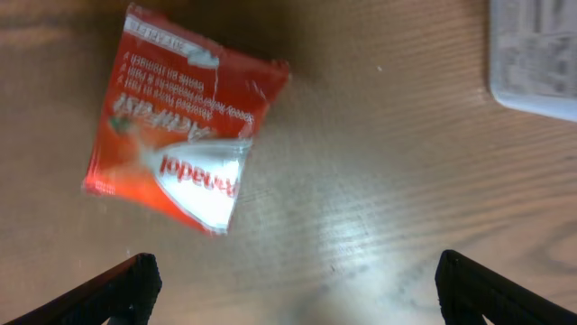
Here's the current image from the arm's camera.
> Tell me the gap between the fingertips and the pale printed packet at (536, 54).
approximately 0.142 metres
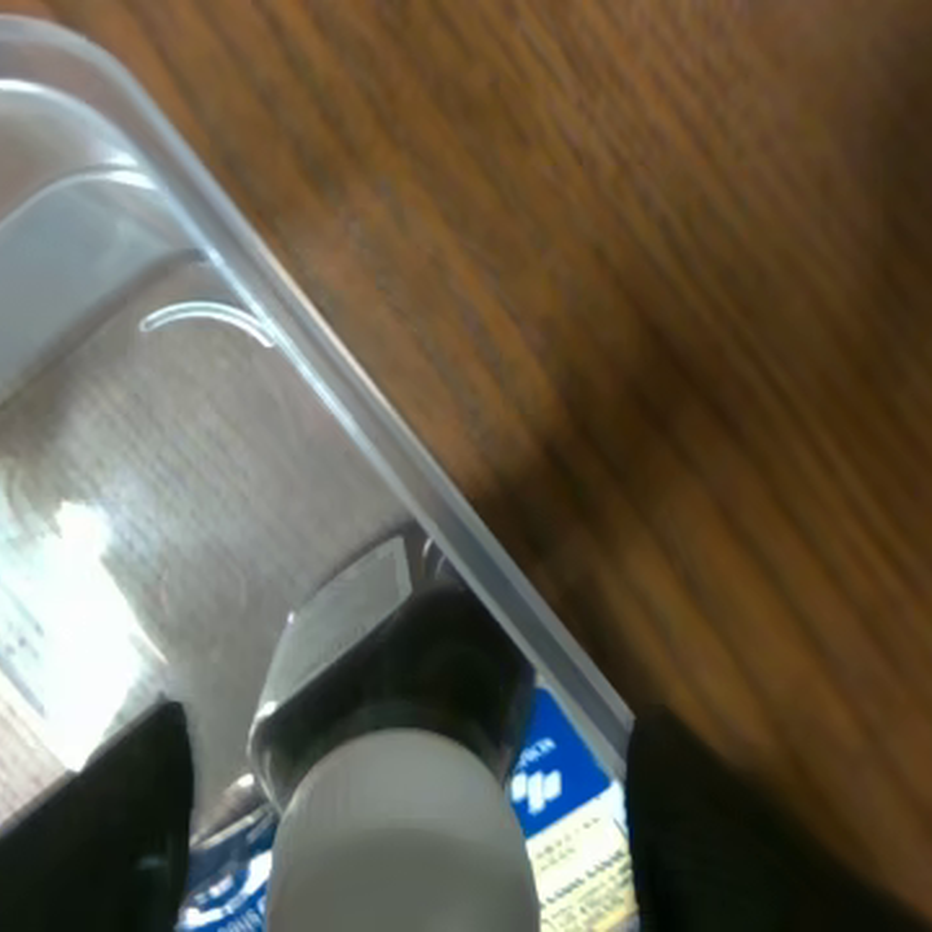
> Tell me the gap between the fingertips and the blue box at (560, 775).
approximately 0.091 metres
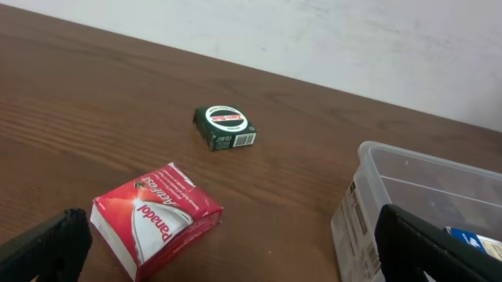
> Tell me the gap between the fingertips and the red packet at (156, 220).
approximately 0.157 metres
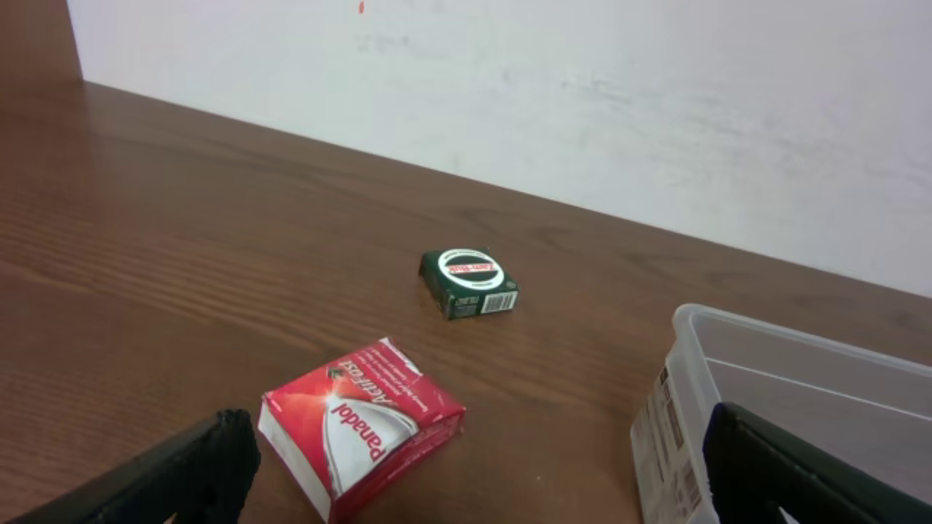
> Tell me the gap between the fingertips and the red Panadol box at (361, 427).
approximately 0.158 metres
